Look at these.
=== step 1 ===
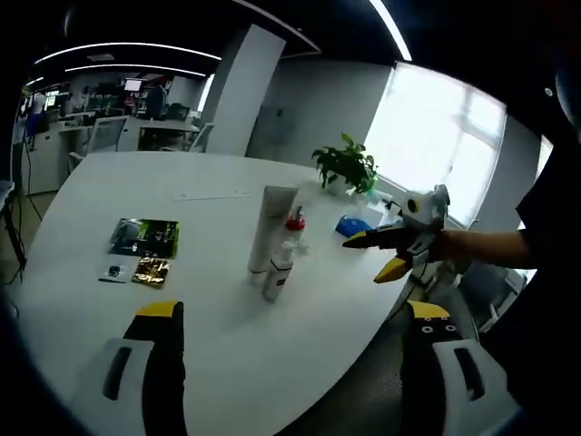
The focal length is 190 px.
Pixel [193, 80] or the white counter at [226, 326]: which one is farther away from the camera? pixel [193, 80]
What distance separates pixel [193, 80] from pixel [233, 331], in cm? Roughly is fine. 658
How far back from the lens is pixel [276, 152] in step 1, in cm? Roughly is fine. 347
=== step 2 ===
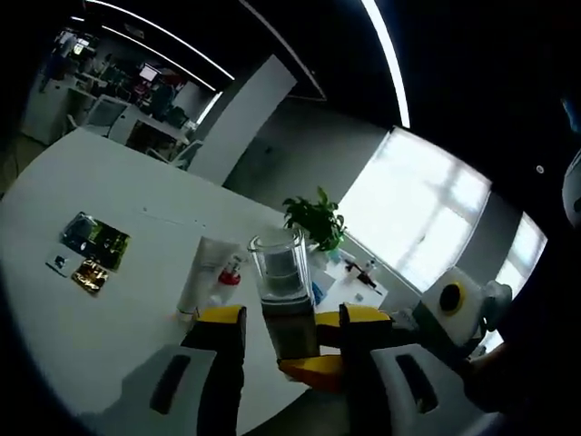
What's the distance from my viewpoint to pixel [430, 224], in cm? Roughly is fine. 195
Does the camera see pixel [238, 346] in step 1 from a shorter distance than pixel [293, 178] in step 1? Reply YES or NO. YES
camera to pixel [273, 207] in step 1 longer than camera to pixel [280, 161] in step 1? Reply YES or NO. NO
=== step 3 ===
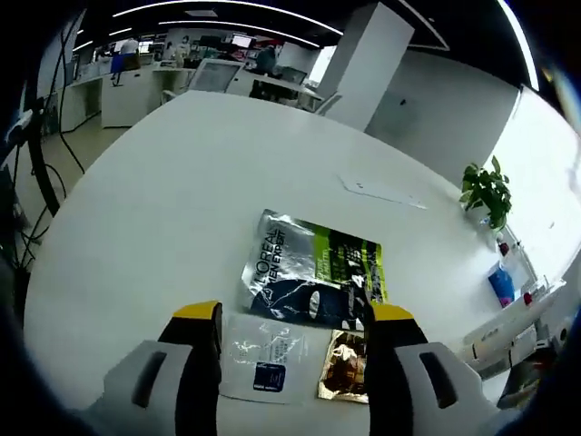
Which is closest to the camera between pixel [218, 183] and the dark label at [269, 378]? dark label at [269, 378]
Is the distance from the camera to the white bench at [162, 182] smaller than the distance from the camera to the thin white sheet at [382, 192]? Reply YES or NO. YES
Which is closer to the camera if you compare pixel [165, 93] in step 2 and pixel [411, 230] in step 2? pixel [411, 230] in step 2
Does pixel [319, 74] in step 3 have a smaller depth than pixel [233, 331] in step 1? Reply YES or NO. NO
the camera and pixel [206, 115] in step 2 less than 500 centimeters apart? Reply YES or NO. YES
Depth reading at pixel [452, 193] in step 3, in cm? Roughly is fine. 89
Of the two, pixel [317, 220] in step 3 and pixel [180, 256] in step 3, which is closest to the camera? pixel [180, 256] in step 3
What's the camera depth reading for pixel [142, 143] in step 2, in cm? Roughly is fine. 253
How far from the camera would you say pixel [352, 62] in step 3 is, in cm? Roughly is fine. 187
